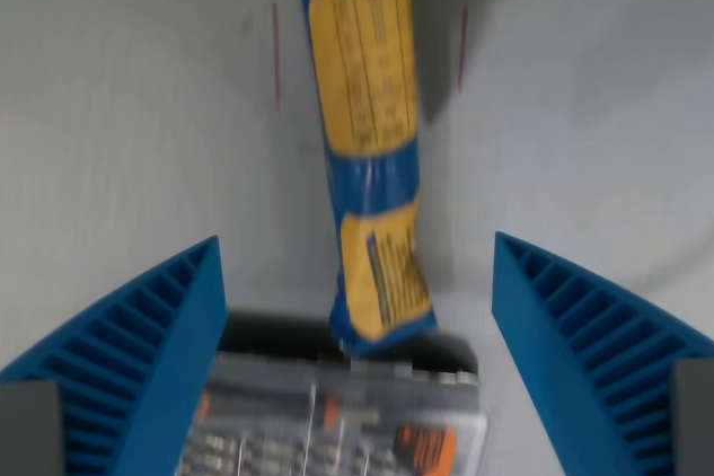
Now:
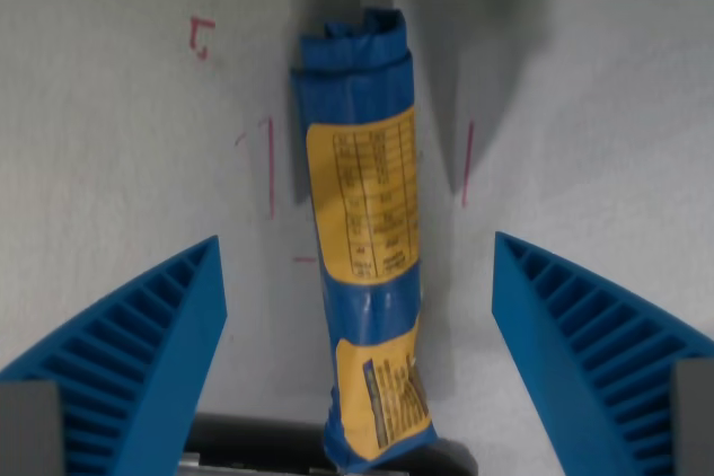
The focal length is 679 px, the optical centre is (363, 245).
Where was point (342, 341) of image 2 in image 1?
[346, 215]
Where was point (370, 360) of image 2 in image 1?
[373, 234]
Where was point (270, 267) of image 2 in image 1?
[277, 157]
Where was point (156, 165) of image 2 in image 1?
[168, 53]
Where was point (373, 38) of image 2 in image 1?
out of view
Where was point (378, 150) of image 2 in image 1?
[376, 14]
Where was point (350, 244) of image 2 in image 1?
[351, 111]
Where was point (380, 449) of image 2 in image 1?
[383, 327]
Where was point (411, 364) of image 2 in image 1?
[411, 244]
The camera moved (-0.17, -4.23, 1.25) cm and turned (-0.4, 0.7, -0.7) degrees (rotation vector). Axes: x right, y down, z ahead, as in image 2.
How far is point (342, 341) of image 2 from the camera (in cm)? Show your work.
In image 1: (346, 215)
Lens distortion: small
Corrected for the turn = (346, 215) rotated by (0.4, -0.7, 0.7) degrees = (338, 210)
Shift in y = 210 - 341 = -131 px
Pixels from centre = 210 - 245 = -35 px
Depth = (focal length · move down - pixels from centre · move ahead) / shift = (679 · (-4.23) - (-35) · 1.25) / (-131) = (-2872.17 - (-43.75)) / (-131) = -2828.42 / (-131) = 21.6 cm
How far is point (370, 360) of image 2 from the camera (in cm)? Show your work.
In image 1: (373, 234)
Lens distortion: small
Corrected for the turn = (373, 234) rotated by (0.4, -0.7, 0.7) degrees = (365, 229)
Shift in y = 229 - 360 = -131 px
Pixels from centre = 229 - 245 = -16 px
Depth = (focal length · move down - pixels from centre · move ahead) / shift = (679 · (-4.23) - (-16) · 1.25) / (-131) = (-2872.17 - (-20)) / (-131) = -2852.17 / (-131) = 21.8 cm
